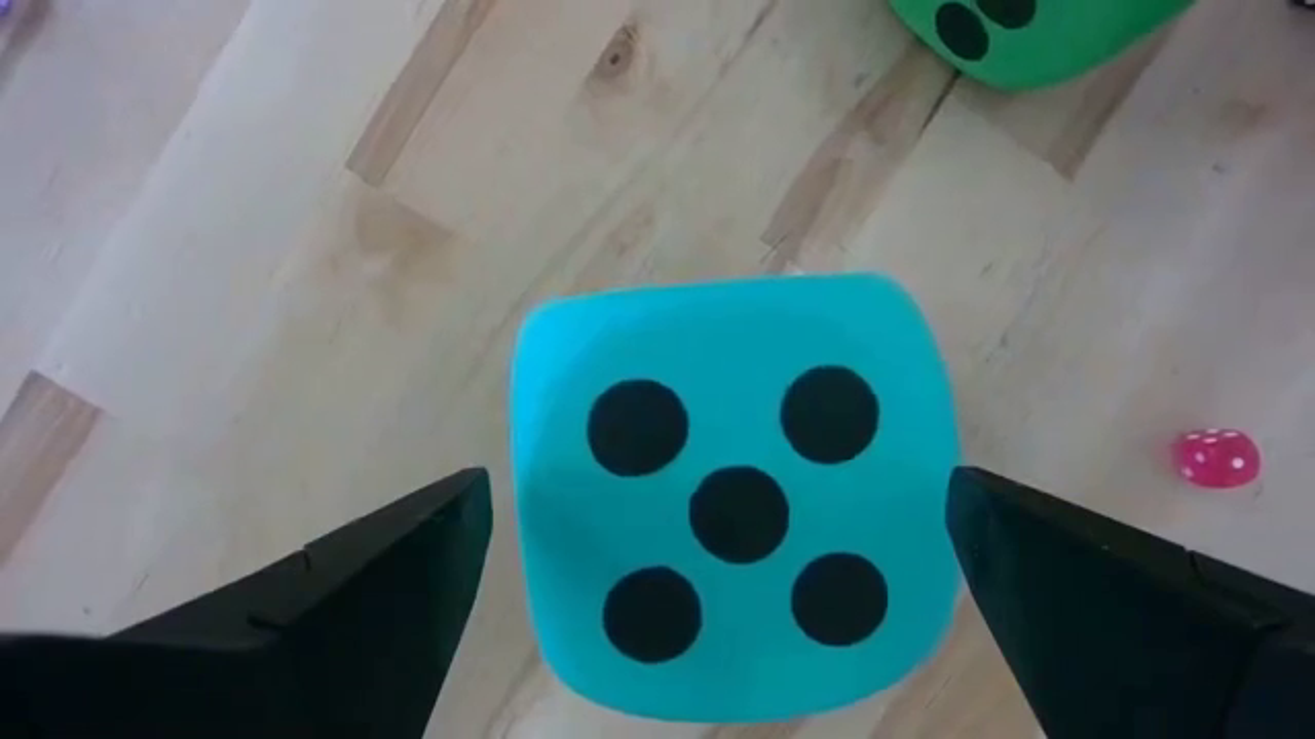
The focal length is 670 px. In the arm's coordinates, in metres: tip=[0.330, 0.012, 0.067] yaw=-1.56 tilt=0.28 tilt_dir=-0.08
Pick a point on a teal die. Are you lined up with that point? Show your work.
Teal die: pixel (736, 440)
Where the gripper would land: (724, 490)
Error right in the picture ≈ 0.002 m
Error up in the picture ≈ 0.009 m
Picture right, in the arm's axes = (cos(yaw), sin(yaw)) = (cos(-1.56), sin(-1.56)) = (0.011, -1.000)
Picture up, in the arm's axes = (-sin(yaw), cos(yaw)) = (1.000, 0.011)
Move = error right × picture right + error up × picture up = 0.002 × (0.011, -1.000) + 0.009 × (1.000, 0.011) = (0.009, -0.002) m
Target = tip + move = (0.330, 0.012) + (0.009, -0.002) = (0.339, 0.010) m
Length of the move = √(0.009² + (-0.002)²) = 0.009 m
Lined up (within 0.02 m)? 0.009 < 0.02, so yes
